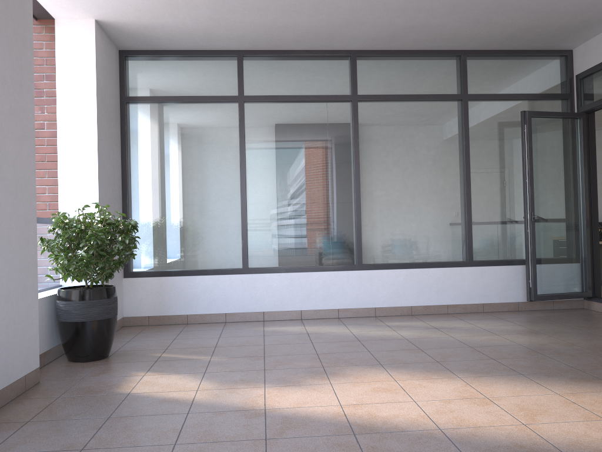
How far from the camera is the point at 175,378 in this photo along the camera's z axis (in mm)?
3370

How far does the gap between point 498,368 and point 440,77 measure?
11.5 feet

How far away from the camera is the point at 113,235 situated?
13.1 ft

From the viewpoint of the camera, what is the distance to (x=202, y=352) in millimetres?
4119

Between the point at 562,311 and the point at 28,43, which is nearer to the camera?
the point at 28,43

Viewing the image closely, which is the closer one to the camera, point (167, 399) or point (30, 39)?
point (167, 399)

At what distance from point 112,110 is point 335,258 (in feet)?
9.01

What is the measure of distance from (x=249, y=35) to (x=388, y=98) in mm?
1633

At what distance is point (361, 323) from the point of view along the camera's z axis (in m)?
5.19

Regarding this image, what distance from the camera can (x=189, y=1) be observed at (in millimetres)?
4409

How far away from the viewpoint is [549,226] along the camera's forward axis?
5.59 metres

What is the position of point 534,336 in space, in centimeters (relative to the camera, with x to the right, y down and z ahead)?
(195, 93, 436)

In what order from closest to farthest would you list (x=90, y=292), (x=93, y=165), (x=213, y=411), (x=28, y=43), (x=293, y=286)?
(x=213, y=411) < (x=28, y=43) < (x=90, y=292) < (x=93, y=165) < (x=293, y=286)

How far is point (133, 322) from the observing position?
543 cm

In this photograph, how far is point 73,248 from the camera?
12.8ft

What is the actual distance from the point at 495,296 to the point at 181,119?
391 centimetres

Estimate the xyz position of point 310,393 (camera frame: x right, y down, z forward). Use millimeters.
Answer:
(56, 958, 2985)

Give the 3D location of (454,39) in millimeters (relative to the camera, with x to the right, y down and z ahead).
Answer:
(1610, -1948, 5459)

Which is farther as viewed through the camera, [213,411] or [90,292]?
[90,292]

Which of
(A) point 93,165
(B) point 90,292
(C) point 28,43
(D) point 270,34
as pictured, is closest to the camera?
(C) point 28,43

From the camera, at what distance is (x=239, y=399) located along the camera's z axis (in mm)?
2911

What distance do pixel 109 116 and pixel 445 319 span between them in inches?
154

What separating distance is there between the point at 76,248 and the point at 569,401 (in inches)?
134
